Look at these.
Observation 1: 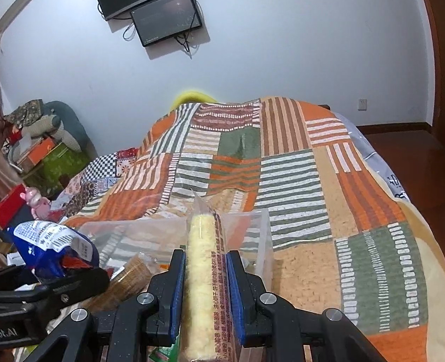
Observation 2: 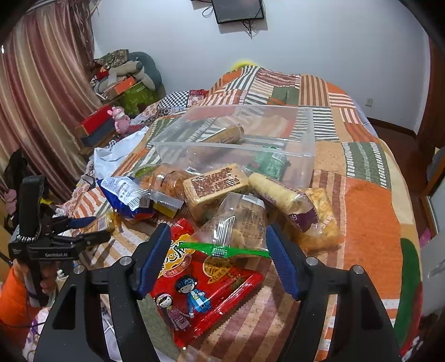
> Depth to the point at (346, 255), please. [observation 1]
Somewhere near 191 mm.
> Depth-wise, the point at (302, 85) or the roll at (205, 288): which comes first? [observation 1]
That would be the roll at (205, 288).
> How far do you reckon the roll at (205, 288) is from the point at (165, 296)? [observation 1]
They're about 20 mm apart.
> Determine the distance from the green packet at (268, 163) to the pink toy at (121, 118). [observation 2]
roughly 1082 mm
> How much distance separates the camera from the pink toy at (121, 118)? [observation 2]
About 929 mm.
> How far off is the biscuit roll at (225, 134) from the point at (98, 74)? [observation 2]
My estimate is 2033 mm.
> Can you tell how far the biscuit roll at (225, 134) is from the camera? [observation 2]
Approximately 308 mm.
